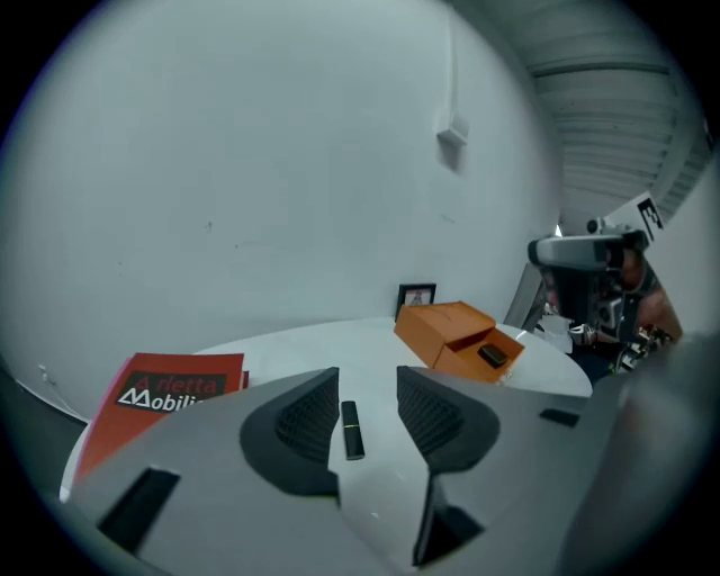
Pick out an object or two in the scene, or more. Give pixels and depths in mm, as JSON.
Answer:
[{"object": "lipstick", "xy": [352, 431], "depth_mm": 166}]

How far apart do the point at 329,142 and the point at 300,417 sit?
16.09 inches

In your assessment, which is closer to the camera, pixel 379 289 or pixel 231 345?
pixel 231 345

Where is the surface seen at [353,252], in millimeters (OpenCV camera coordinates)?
(-18, -80, 381)

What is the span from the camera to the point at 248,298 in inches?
12.59

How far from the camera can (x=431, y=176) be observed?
15.18 inches

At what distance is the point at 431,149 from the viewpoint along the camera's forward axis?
13.98 inches

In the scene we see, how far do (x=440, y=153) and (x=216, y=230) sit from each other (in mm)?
564

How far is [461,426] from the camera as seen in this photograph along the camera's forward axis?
46mm

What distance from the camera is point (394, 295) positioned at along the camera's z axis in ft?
1.562

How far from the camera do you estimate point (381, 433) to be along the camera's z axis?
183mm

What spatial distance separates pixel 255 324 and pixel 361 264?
0.927 ft

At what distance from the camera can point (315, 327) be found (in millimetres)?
385

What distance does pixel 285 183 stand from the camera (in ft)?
0.903

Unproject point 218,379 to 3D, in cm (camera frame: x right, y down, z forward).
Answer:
(-15.9, 10.3, 14.3)

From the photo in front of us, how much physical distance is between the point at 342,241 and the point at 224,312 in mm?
303

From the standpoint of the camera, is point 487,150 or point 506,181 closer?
point 487,150

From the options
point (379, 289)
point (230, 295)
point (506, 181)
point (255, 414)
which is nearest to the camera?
point (255, 414)
